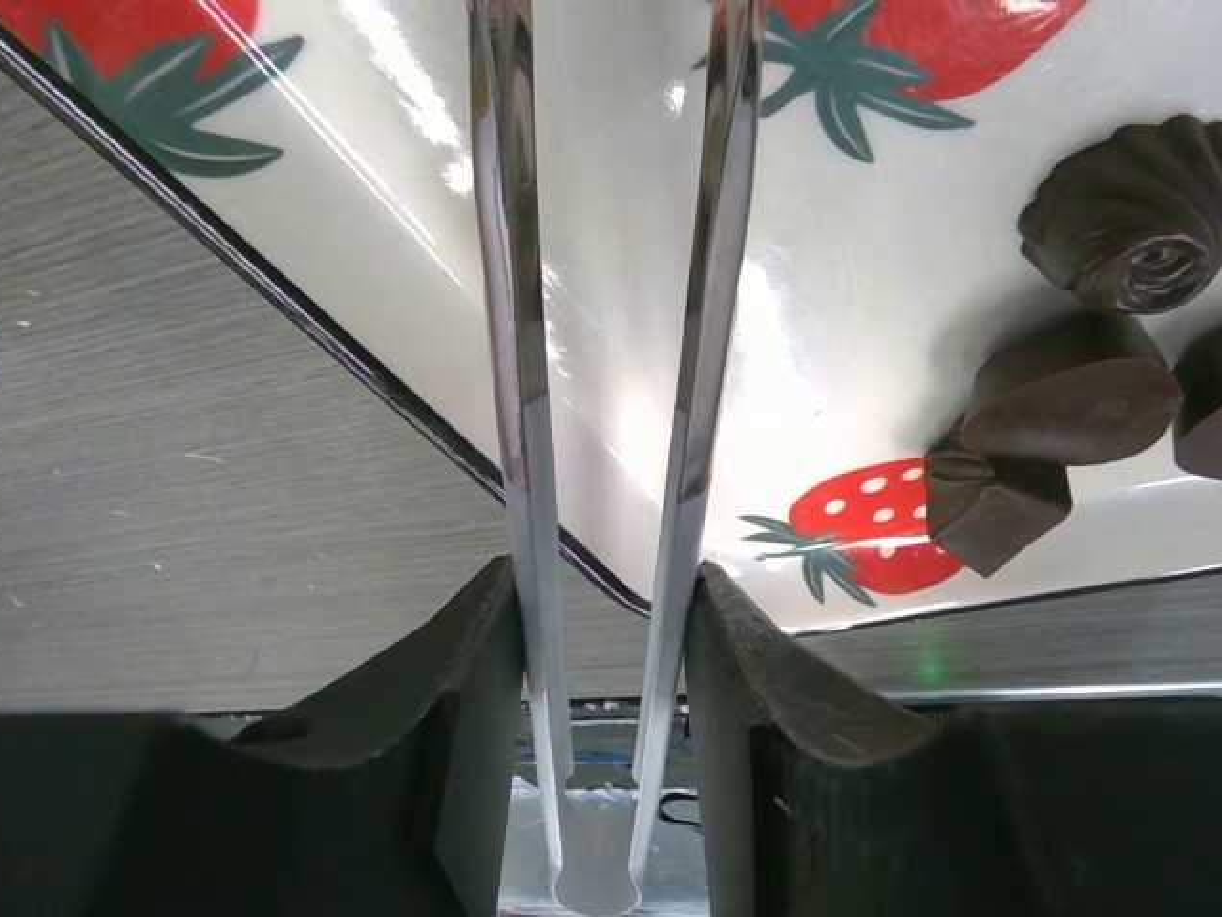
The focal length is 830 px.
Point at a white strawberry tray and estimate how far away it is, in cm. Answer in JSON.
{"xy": [940, 94], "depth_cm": 11.6}
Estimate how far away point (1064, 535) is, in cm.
19.3
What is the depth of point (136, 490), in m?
0.23
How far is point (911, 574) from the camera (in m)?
0.21
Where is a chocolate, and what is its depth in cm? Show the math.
Pixel: (1125, 224)
Opposite edges: (1117, 131), (1153, 311)
Size in pixels = sqrt((1153 - 1117)**2 + (311 - 131)**2) = 184 px
True size ~ 2.7 cm
Distance = focal length * true size / size in pixels = 830 * 2.7 / 184 = 12.2 cm
